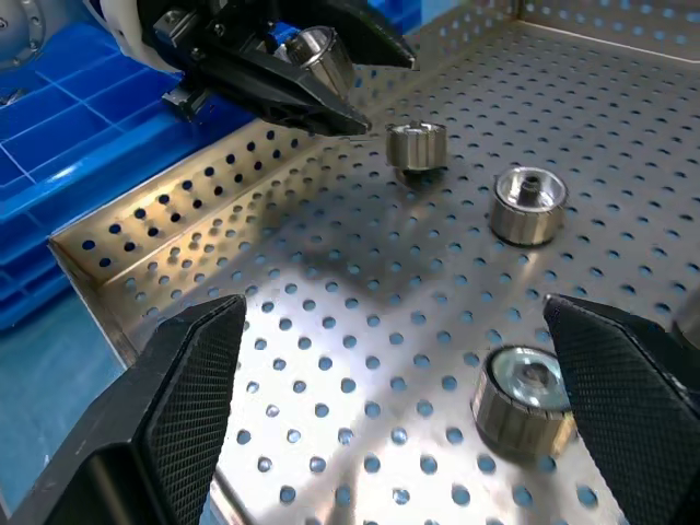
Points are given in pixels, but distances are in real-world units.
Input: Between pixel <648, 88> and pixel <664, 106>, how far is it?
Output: about 23 mm
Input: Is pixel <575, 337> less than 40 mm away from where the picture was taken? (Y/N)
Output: N
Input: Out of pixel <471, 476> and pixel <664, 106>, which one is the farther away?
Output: pixel <664, 106>
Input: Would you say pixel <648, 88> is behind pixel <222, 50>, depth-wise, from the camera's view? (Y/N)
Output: Y
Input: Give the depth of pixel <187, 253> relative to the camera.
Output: about 244 mm
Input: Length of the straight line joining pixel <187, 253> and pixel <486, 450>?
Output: about 182 mm
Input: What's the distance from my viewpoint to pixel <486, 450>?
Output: about 162 mm
